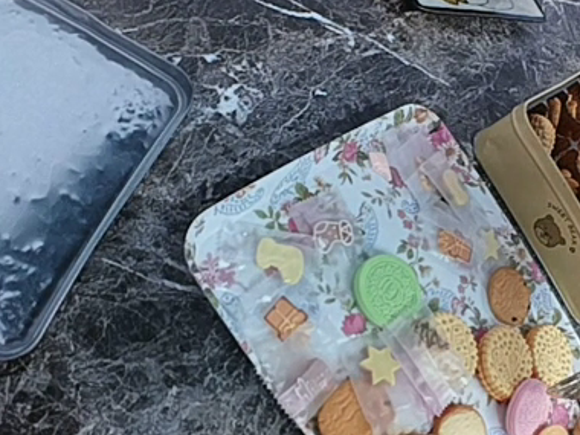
Prompt: So is the point at x=127, y=156 further from the camera than 41 cm, would you say? Reply YES or NO.
Response: NO

Prompt: Camera distance of the point at x=293, y=360 in cm?
Response: 25.8 cm

Prompt: distance camera the point at x=371, y=80
Report lengths in cm.
Response: 36.8 cm

Prompt: Find the distance between the point at x=570, y=165 and the camera. Report lengths in cm.
Response: 36.1 cm

